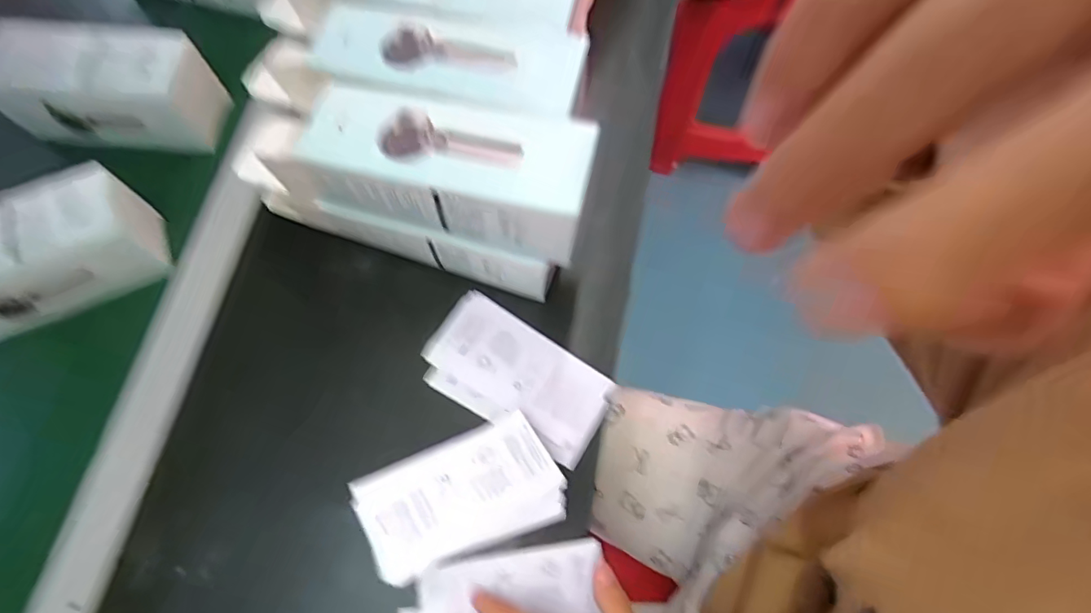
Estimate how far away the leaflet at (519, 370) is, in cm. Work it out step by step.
Edge pixels: (439, 327), (596, 432)
Actual size ≈ 13.6 cm
Apparent size = √((596 - 439)² + (432 - 327)²) = 189 px
Focal length ≈ 520 px
Distance from the camera = focal length · actual size / apparent size = 520 · 13.6 / 189 = 37.4 cm
